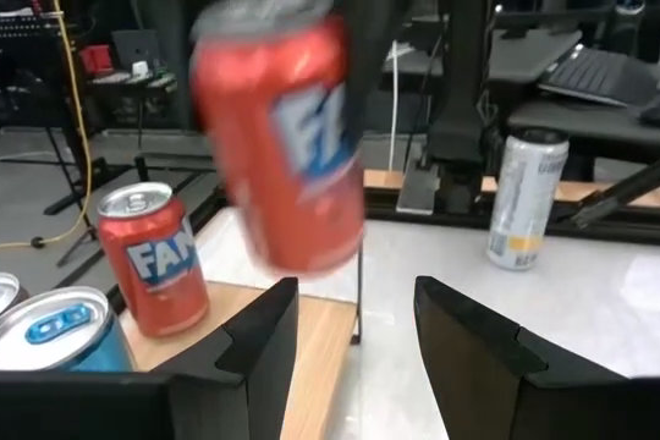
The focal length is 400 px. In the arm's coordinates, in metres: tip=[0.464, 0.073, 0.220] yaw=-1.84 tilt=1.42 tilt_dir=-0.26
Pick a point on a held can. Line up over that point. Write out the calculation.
Held can: at (278, 136)
Going straight down, the gripper lands: below the picture
Error right in the picture: about -0.024 m
Error up in the picture: about 0.057 m
Picture right, in the arm's axes = (cos(yaw), sin(yaw)) = (cos(-1.84), sin(-1.84)) = (-0.266, -0.964)
Picture up, in the arm's axes = (-sin(yaw), cos(yaw)) = (0.964, -0.266)
Move = error right * picture right + error up * picture up = -0.024 * (-0.266, -0.964) + 0.057 * (0.964, -0.266) = (0.061, 0.008) m
Goal = tip + move = (0.464, 0.073) + (0.061, 0.008) = (0.525, 0.081) m
Distance to move = sqrt(0.061^2 + 0.008^2) = 0.062 m
Lined up before moving (within 0.02 m)? 0.062 >= 0.02, so no
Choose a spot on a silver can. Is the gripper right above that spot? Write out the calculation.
Silver can: at (524, 196)
Going straight down, the gripper lands: below the picture
Error right in the picture: about 0.195 m
Error up in the picture: about 0.282 m
Picture right, in the arm's axes = (cos(yaw), sin(yaw)) = (cos(-1.84), sin(-1.84)) = (-0.266, -0.964)
Picture up, in the arm's axes = (-sin(yaw), cos(yaw)) = (0.964, -0.266)
Move = error right * picture right + error up * picture up = 0.195 * (-0.266, -0.964) + 0.282 * (0.964, -0.266) = (0.220, -0.263) m
Goal = tip + move = (0.464, 0.073) + (0.220, -0.263) = (0.684, -0.190) m
Distance to move = sqrt(0.220^2 + (-0.263)^2) = 0.343 m
Lined up (within 0.02 m)? 0.343 >= 0.02, so no
